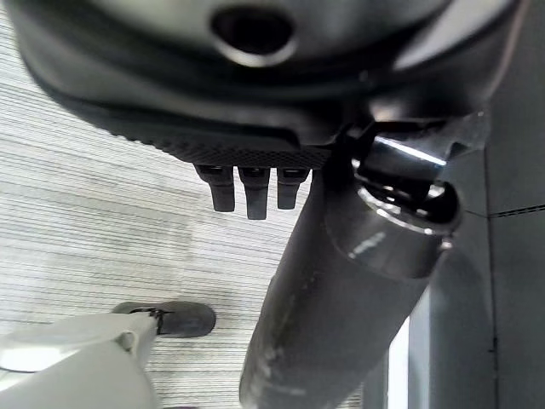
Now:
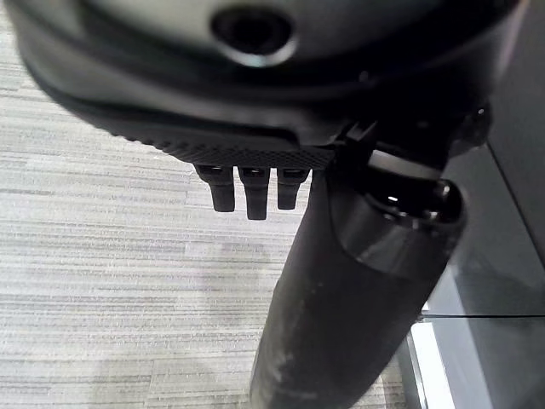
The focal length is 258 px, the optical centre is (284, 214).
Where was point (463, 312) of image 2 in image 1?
hidden
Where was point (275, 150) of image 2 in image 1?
on the gripper
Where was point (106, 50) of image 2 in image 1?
on the gripper
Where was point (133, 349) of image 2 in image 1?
[135, 193]
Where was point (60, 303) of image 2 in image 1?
[64, 144]
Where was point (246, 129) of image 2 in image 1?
on the gripper
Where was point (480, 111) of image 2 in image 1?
on the gripper
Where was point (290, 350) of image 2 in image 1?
on the gripper
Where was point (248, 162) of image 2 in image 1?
on the gripper
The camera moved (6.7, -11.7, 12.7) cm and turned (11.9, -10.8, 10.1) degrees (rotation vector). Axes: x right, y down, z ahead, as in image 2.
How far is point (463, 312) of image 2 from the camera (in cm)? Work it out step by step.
Same point in image 1: hidden, so can't triangulate
Depth by eye ~ 40.4 cm
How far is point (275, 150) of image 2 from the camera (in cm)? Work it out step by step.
Same point in image 1: it moves with the camera, so can't triangulate
Depth by eye ~ 6.2 cm
